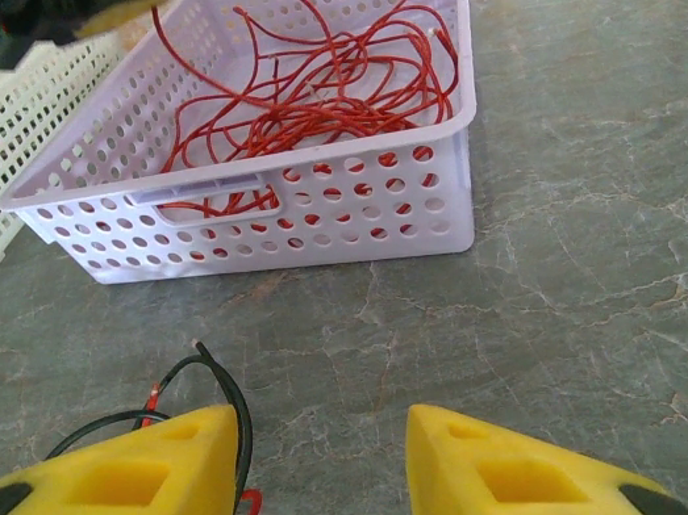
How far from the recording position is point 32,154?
1.314 feet

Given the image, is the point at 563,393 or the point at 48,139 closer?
the point at 563,393

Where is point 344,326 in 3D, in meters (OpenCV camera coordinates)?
(0.000, 0.033, 0.253)

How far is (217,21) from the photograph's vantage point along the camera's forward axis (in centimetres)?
49.7

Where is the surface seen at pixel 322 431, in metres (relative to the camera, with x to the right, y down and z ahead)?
(-0.009, 0.073, 0.218)

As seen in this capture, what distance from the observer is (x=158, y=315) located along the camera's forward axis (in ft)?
0.97

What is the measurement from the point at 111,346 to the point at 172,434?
0.774ft

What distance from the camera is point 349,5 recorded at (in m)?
0.48

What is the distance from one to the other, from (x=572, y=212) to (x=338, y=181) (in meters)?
0.12

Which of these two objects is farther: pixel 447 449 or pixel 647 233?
pixel 647 233

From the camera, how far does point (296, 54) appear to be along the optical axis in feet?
1.59

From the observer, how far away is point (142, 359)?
27.5 centimetres

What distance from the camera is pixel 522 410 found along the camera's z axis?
201 mm

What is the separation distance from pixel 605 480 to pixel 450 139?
15.5 centimetres

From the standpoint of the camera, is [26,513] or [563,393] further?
[563,393]

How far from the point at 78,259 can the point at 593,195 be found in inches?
11.53

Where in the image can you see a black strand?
(234, 400)

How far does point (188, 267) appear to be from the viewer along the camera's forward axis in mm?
294
